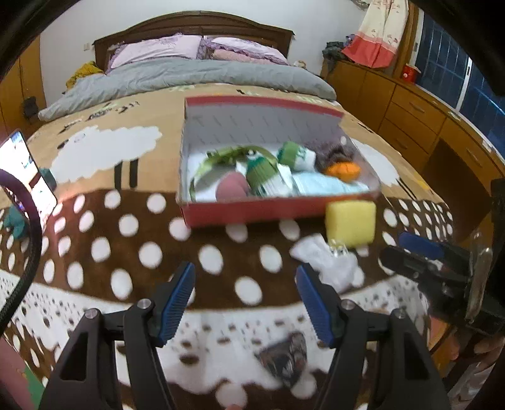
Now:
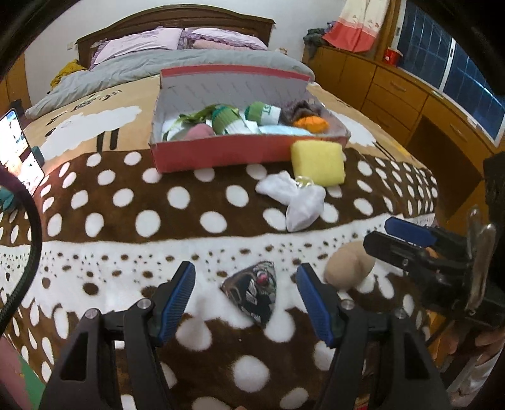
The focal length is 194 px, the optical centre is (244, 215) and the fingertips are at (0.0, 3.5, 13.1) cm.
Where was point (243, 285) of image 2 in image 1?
[280, 362]
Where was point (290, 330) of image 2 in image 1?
[312, 389]
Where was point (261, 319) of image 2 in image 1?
[290, 384]
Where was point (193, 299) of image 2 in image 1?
[231, 367]
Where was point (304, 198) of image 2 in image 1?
[338, 268]
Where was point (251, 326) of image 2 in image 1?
[280, 388]
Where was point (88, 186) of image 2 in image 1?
[108, 233]
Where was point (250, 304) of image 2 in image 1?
[284, 375]
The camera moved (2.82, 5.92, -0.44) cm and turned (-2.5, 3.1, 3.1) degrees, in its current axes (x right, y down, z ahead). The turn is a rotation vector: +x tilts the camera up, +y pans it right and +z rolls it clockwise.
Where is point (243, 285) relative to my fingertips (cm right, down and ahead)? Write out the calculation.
Match in image 1: (280, 362)
Lens distortion: too large to triangulate
Estimated depth: about 12.8 cm
Right of the camera: about 0.0 cm
Down from the camera: about 4.8 cm
Offset = (right, down, depth) - fingertips = (0.0, 4.8, 12.8) - (0.0, 3.5, 13.1) = (0.0, 1.3, -0.3) cm
Between the fingers? maybe
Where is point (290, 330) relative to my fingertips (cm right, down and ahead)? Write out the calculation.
Match in image 1: (312, 389)
Lens distortion: too large to triangulate
Estimated depth: about 13.0 cm
Right of the camera: about 3.7 cm
Down from the camera: about 9.1 cm
Offset = (right, down, depth) - fingertips = (3.7, 9.1, 13.0) - (0.0, 3.5, 13.1) = (3.7, 5.6, -0.1) cm
Between the fingers? no
